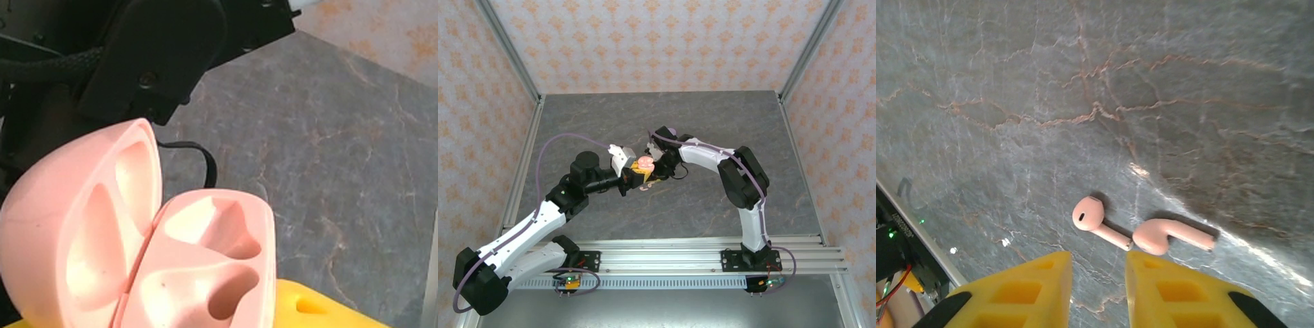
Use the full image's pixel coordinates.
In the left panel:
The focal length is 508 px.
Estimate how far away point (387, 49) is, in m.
0.719
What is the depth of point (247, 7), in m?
0.159
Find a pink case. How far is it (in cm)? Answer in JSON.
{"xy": [177, 291], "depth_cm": 7.3}
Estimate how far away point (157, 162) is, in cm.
9.4
